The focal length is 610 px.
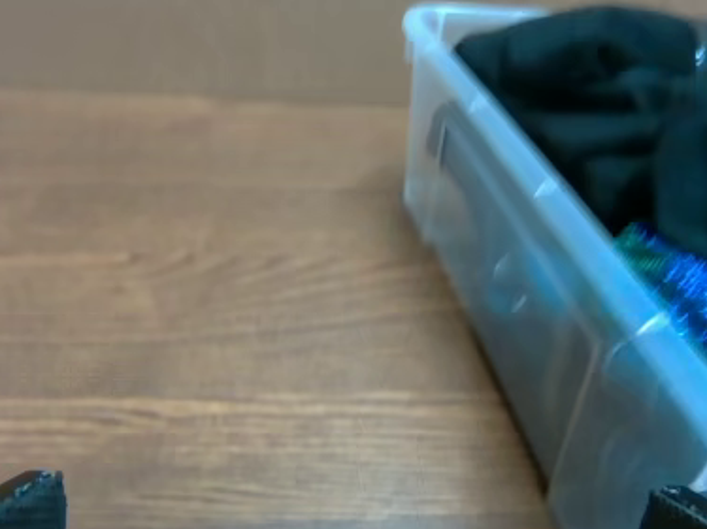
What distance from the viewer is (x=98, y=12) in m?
0.550

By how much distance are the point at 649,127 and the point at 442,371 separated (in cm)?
16.8

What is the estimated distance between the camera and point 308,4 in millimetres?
563

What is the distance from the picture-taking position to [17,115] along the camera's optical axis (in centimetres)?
53.5

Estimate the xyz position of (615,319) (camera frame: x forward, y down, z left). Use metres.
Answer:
(0.200, 0.018, -0.086)

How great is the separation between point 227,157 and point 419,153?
17.1cm

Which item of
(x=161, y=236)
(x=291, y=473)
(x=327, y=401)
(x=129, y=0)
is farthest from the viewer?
(x=129, y=0)

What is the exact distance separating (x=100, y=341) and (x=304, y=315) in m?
0.115

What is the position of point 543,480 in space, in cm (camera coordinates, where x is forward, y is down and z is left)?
(29.2, 10.5, -9.3)

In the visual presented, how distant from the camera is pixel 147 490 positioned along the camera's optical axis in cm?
27.0

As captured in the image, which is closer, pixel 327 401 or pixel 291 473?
pixel 291 473

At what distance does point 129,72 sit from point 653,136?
0.468 metres

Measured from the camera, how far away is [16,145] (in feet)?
1.623

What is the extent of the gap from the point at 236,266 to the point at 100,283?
8.3 cm

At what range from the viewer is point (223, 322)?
0.357 metres

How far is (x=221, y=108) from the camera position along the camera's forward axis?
58.0 cm

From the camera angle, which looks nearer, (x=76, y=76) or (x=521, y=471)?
(x=521, y=471)

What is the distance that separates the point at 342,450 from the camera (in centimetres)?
29.5

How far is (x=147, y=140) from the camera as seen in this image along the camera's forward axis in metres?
0.520

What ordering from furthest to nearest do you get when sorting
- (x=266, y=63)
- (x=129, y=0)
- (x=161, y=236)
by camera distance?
(x=266, y=63) → (x=129, y=0) → (x=161, y=236)

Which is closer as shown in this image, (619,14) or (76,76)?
(619,14)

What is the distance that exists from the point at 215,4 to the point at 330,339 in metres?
0.359

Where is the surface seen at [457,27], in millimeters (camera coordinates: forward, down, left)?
(420, -161, -70)
